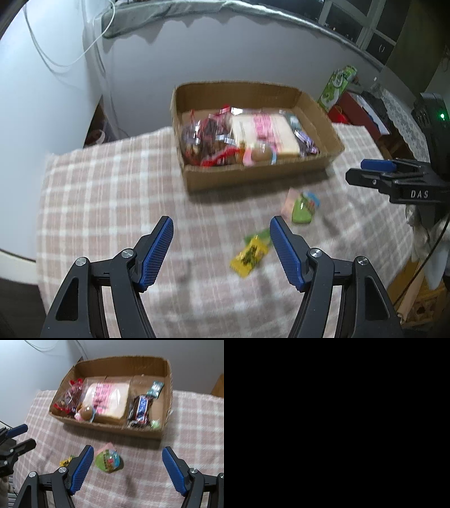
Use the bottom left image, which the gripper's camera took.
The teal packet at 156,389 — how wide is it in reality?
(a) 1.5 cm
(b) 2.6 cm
b
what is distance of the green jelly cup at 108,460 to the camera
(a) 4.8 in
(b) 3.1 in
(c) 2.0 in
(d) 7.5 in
d
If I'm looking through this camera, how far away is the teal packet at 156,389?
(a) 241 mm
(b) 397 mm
a
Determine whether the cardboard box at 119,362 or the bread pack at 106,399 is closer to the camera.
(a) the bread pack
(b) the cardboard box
a
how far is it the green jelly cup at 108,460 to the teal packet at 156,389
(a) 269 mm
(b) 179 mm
b
